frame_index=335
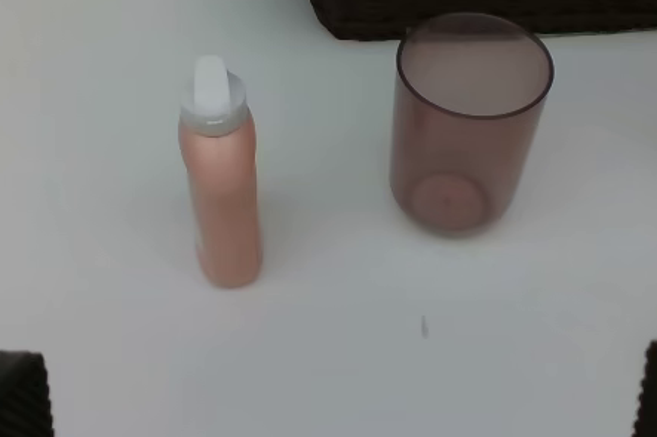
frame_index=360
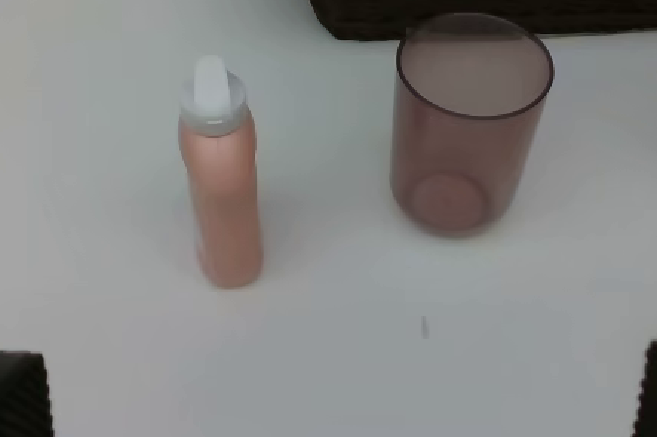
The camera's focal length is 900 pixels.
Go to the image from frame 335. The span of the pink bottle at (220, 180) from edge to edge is 29 mm.
